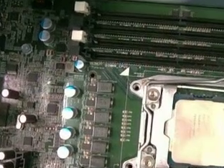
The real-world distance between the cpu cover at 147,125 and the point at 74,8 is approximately 92 millimetres.
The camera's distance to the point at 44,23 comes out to 210 millimetres.
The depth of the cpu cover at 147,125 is 193 millimetres.
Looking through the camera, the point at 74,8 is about 198 millimetres away.
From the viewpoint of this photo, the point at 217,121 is 183 millimetres away.
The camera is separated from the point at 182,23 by 199 millimetres.
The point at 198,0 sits 197 millimetres from the camera.
